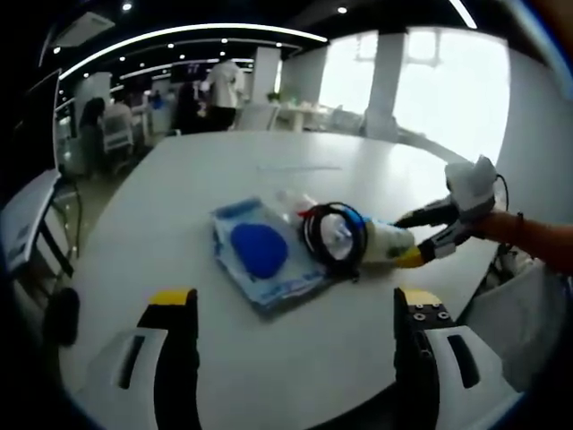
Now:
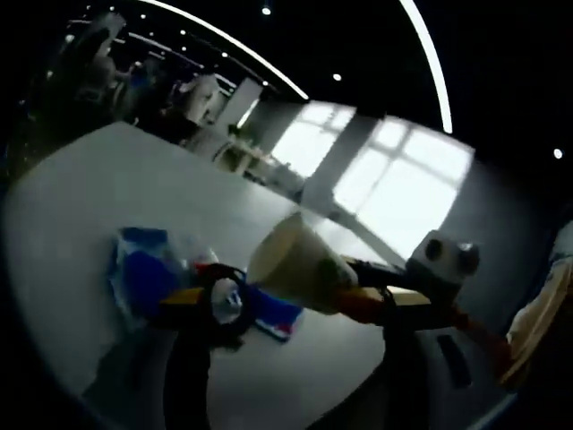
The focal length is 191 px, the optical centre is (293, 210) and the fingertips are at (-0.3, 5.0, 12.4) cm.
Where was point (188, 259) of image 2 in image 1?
[288, 212]
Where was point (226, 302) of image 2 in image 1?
[336, 238]
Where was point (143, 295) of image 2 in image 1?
[257, 258]
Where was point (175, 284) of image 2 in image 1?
[286, 238]
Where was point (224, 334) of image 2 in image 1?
[341, 270]
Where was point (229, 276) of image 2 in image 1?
[332, 211]
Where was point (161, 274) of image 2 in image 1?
[268, 234]
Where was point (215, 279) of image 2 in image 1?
[320, 219]
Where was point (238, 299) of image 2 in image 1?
[346, 231]
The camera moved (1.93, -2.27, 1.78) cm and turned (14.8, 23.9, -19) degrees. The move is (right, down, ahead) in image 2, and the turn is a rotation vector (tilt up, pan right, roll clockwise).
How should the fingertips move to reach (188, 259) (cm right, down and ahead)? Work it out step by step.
In image 1: (288, 212)
Lens distortion: too large to triangulate
Estimated depth: about 28.8 cm
Right of the camera: about -18.4 cm
Down from the camera: about 8.5 cm
Offset = (right, down, depth) - fingertips = (-18.4, 8.5, 28.8) - (-0.3, 5.0, 12.4) = (-18.1, 3.5, 16.4) cm
Between the fingers? no
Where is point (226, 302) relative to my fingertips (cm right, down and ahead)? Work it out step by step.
In image 1: (336, 238)
Lens distortion: too large to triangulate
Estimated depth: about 23.9 cm
Right of the camera: about -9.6 cm
Down from the camera: about 13.2 cm
Offset = (right, down, depth) - fingertips = (-9.6, 13.2, 23.9) - (-0.3, 5.0, 12.4) = (-9.3, 8.2, 11.5) cm
Between the fingers? no
